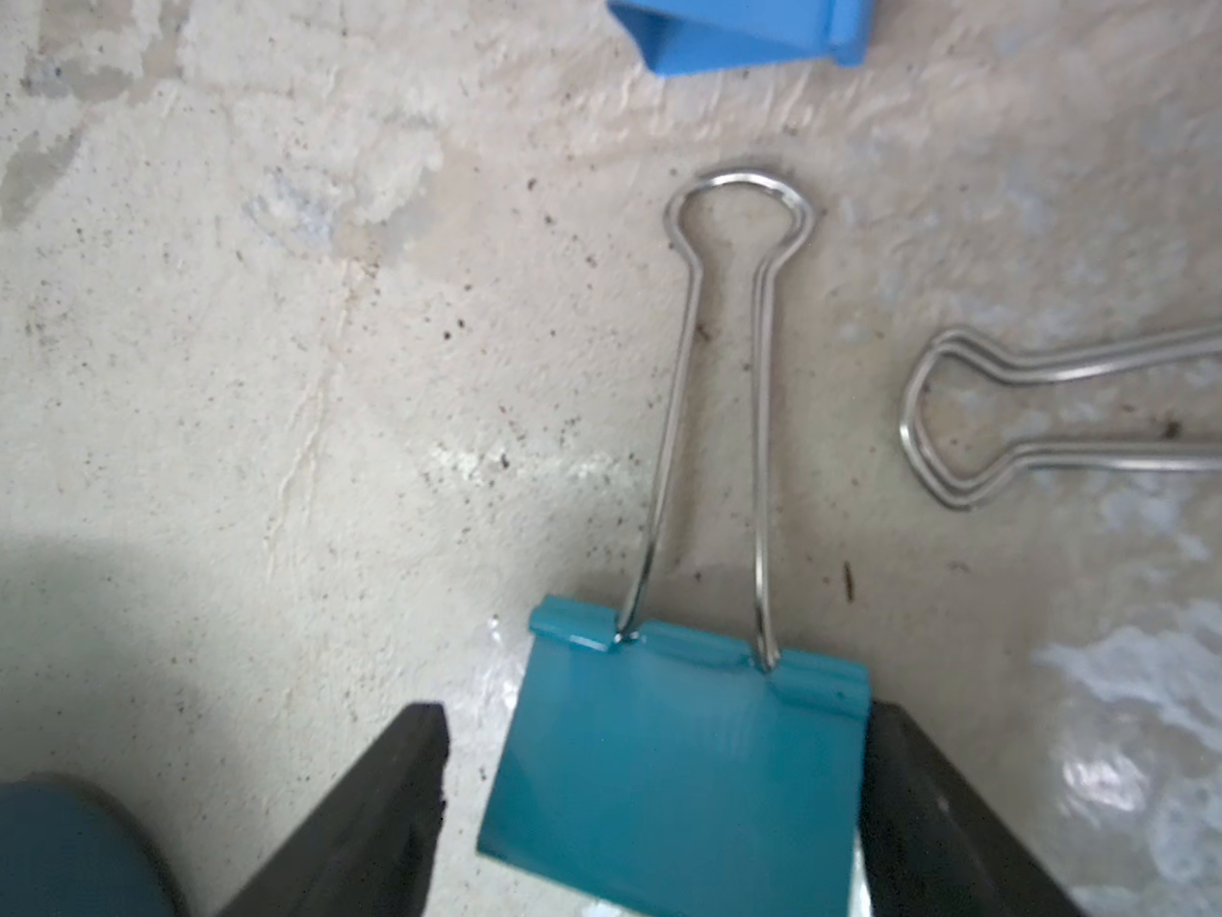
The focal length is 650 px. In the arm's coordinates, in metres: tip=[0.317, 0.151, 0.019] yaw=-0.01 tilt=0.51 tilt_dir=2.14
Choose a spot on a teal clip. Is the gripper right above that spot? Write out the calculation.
Teal clip: pixel (677, 786)
Spot straight below the gripper: (655, 748)
Error right in the picture ≈ 0.005 m
Error up in the picture ≈ 0.000 m
Picture right, in the arm's axes = (cos(yaw), sin(yaw)) = (cos(-0.01), sin(-0.01)) = (1.000, -0.010)
Picture up, in the arm's axes = (-sin(yaw), cos(yaw)) = (0.010, 1.000)
Move = error right × picture right + error up × picture up = 0.005 × (1.000, -0.010) + 0.000 × (0.010, 1.000) = (0.005, 0.000) m
Goal = tip + move = (0.317, 0.151) + (0.005, 0.000) = (0.322, 0.151) m
Distance to move = √(0.005² + 0.000²) = 0.005 m
Lined up (within 0.02 m)? 0.005 < 0.02, so yes
